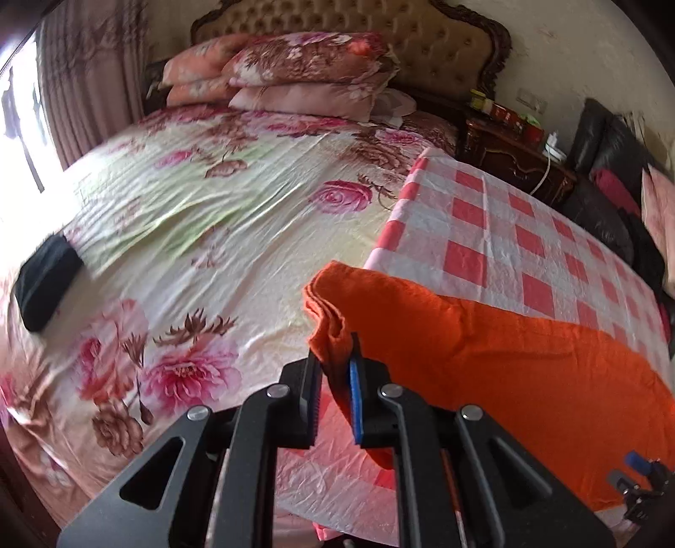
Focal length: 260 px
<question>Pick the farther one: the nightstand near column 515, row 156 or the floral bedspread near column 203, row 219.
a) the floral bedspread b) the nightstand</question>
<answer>b)</answer>
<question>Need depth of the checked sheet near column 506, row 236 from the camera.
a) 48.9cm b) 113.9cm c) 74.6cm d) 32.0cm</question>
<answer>d)</answer>
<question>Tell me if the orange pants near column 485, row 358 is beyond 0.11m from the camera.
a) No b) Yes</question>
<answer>b)</answer>
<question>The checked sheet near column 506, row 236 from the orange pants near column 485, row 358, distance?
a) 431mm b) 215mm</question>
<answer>b)</answer>
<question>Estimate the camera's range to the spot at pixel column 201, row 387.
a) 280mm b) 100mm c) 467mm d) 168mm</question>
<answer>a)</answer>
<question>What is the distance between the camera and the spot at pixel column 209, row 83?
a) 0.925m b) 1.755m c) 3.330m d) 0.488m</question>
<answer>a)</answer>
